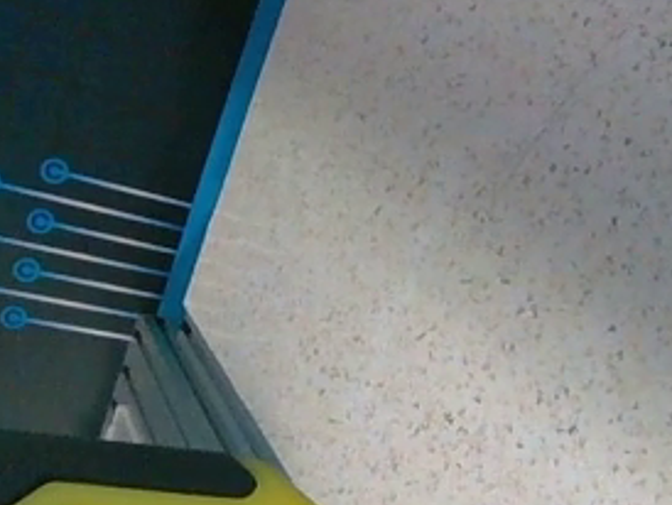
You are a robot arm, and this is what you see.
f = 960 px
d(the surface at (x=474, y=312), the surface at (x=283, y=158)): 224 millimeters
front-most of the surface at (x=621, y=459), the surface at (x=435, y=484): the surface at (x=621, y=459)
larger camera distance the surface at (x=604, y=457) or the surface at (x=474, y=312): the surface at (x=474, y=312)
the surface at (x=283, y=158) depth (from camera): 556 millimeters
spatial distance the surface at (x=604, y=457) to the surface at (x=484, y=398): 67 millimeters
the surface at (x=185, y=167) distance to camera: 704 millimeters
